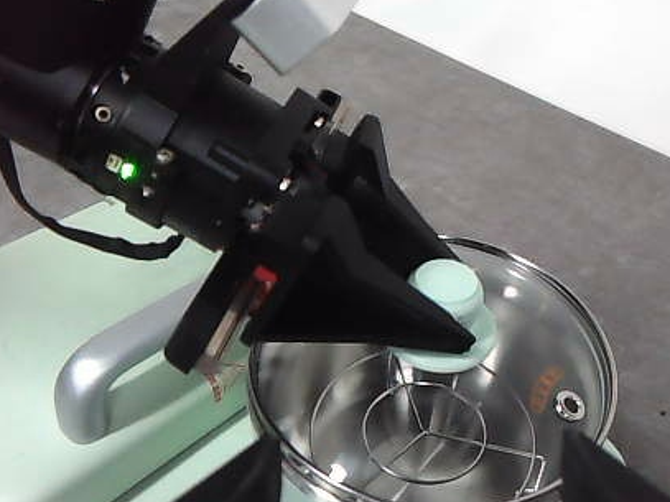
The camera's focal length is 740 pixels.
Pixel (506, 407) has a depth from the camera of 327 mm.
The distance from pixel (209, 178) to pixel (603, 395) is 183 mm.
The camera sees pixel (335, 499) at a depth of 272 mm.
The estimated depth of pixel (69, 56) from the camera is 237 mm.
